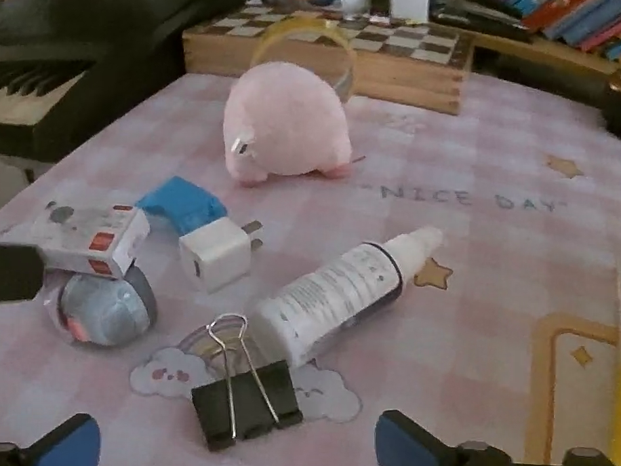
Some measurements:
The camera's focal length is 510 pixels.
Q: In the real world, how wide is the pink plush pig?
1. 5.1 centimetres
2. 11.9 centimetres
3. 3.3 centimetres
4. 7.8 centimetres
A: 4.
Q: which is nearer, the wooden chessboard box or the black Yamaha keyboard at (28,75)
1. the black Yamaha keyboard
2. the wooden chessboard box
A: 2.
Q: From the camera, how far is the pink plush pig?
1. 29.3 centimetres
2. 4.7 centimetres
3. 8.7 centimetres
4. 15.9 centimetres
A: 1.
